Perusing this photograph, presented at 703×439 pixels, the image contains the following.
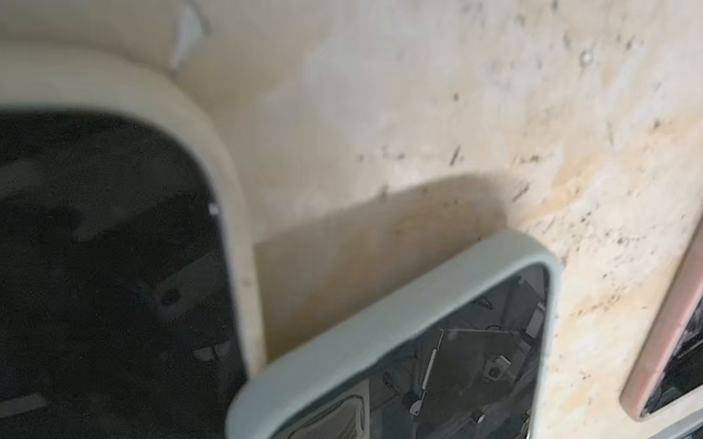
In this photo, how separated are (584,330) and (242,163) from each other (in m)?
0.12

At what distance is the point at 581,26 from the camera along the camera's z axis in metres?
0.08

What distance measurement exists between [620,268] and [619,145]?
4.3 centimetres

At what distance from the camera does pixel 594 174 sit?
9.5 cm

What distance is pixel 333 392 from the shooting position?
0.07 meters

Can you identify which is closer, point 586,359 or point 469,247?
point 469,247

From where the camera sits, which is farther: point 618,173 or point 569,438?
point 569,438

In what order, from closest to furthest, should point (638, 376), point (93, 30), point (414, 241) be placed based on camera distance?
point (93, 30) < point (414, 241) < point (638, 376)

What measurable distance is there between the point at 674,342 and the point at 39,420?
184 millimetres

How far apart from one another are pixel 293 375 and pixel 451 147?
4.7 centimetres

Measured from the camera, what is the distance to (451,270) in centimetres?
8.5

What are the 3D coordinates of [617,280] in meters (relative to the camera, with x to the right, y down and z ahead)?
(0.082, 0.017, 0.120)

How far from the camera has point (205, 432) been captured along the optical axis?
0.08 meters

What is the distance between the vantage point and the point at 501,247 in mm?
86

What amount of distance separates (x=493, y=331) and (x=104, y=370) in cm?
6.9

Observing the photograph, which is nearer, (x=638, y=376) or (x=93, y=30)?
(x=93, y=30)

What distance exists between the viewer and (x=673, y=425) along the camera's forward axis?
0.760 feet

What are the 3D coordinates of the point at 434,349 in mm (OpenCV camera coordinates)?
(17, 24, 82)

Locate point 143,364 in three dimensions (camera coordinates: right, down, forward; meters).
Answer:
(-0.031, 0.021, 0.070)

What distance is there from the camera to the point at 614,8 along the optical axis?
7.8 centimetres

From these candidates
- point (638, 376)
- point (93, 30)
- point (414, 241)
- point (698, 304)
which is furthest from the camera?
point (638, 376)

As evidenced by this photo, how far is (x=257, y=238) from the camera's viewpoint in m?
0.07

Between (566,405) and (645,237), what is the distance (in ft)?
0.24
